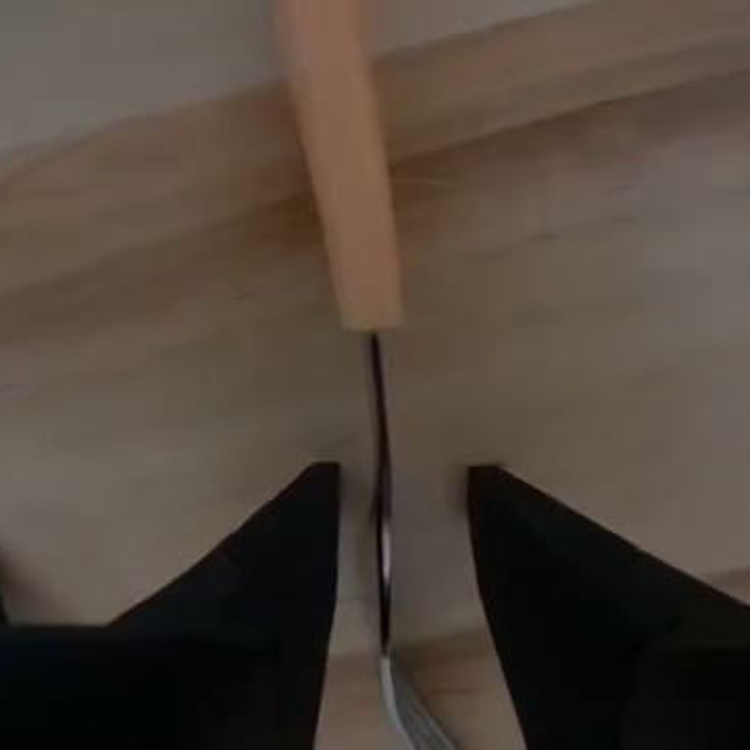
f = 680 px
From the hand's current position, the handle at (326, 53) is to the left.
